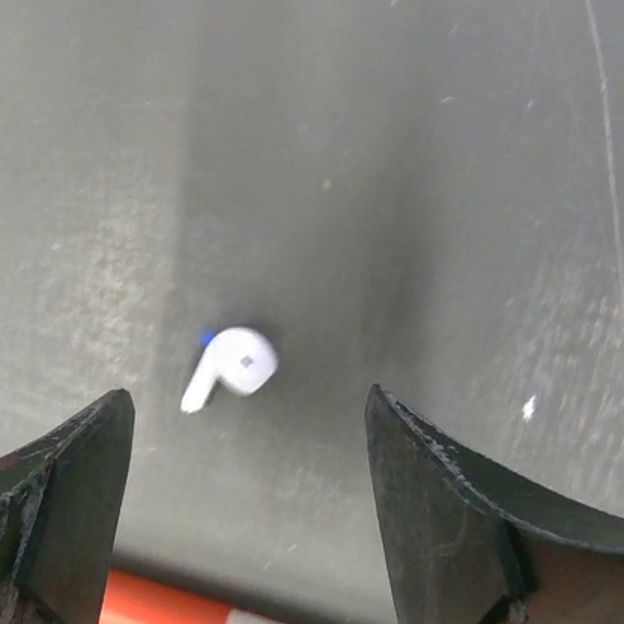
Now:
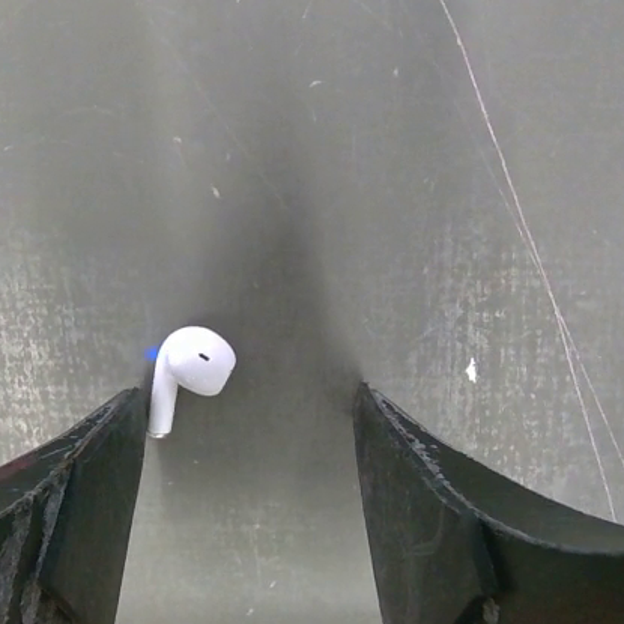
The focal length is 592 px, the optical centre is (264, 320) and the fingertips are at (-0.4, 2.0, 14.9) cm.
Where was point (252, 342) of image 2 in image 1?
[325, 330]
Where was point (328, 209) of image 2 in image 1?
[428, 224]
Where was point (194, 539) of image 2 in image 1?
[231, 490]
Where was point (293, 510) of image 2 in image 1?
[328, 489]
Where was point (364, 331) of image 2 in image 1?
[434, 345]
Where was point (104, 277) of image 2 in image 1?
[207, 239]
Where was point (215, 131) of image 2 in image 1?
[340, 126]
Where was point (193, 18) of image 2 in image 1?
[346, 16]
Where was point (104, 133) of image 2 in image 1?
[237, 107]
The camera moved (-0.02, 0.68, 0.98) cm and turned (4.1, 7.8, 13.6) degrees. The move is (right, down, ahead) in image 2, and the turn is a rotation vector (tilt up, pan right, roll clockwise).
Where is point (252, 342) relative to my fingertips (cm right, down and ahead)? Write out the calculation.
Same point in image 1: (325, 330)
Lens distortion: small
Without the rotation = (325, 330) rotated by (-4.1, -7.8, -13.6) degrees = (251, 367)
Parallax in y = 367 − 342 = 25 px
Pixels from centre = 367 − 320 = 47 px
Depth = (focal length × move down − pixels from centre × move ahead) / parallax = (592 × 0.68 − 47 × 0.98) / 25 = (402.56 − 46.06) / 25 = 356.5 / 25 = 14.3 cm
Right of the camera = (x − centre x) × depth / focal length = (252 − 264) × 14.3 / 592 = -0.3 cm
Down from the camera = (y − centre y) × depth / focal length = (342 − 320) × 14.3 / 592 = 0.5 cm
Offset = (right, down, depth) − fingertips = (-0.3, 0.5, 14.3) − (-0.4, 2.0, 14.9) = (0.1, -1.5, -0.6) cm
Would the fingertips close on that exact spot? maybe
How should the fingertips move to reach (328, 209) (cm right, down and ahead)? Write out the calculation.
Same point in image 1: (428, 224)
Lens distortion: small
Without the rotation = (428, 224) rotated by (-4.1, -7.8, -13.6) degrees = (322, 243)
Parallax in y = 243 − 209 = 34 px
Pixels from centre = 243 − 320 = -77 px
Depth = (focal length × move down − pixels from centre × move ahead) / parallax = (592 × 0.68 − (-77) × 0.98) / 34 = (402.56 − (-75.46)) / 34 = 478.02 / 34 = 14.1 cm
Right of the camera = (x − centre x) × depth / focal length = (328 − 264) × 14.1 / 592 = 1.5 cm
Down from the camera = (y − centre y) × depth / focal length = (209 − 320) × 14.1 / 592 = -2.6 cm
Offset = (right, down, depth) − fingertips = (1.5, -2.6, 14.1) − (-0.4, 2.0, 14.9) = (1.9, -4.6, -0.8) cm
Would the fingertips close on that exact spot? no
